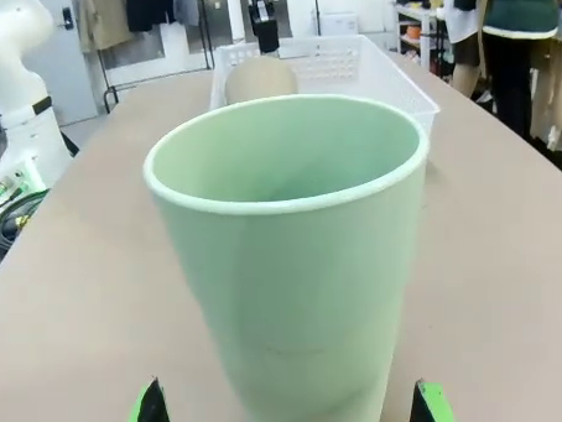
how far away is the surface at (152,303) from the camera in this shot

roughly 32.1cm

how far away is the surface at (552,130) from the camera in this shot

roughly 197.9cm

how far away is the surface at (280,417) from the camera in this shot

roughly 15.8cm

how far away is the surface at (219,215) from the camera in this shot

roughly 9.9cm

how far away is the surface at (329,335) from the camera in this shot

roughly 12.4cm

